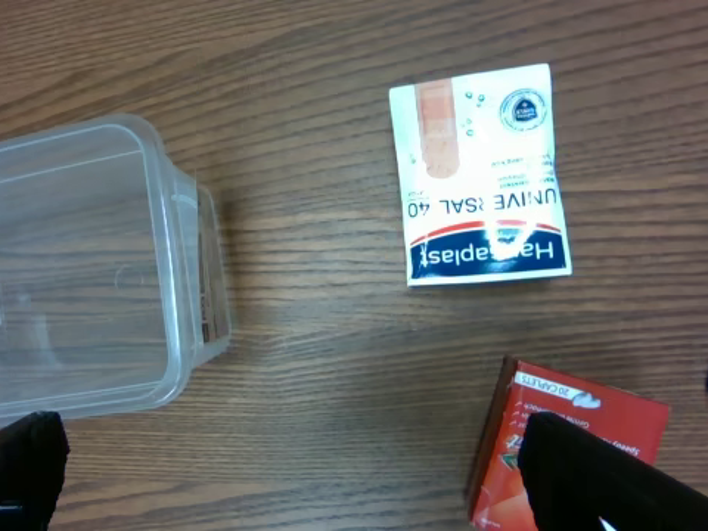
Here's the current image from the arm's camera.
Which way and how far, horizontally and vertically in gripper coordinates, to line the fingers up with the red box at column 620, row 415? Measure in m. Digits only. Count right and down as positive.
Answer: (0.158, 0.088)
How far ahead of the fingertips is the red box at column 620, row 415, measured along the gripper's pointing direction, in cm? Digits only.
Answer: 10.5
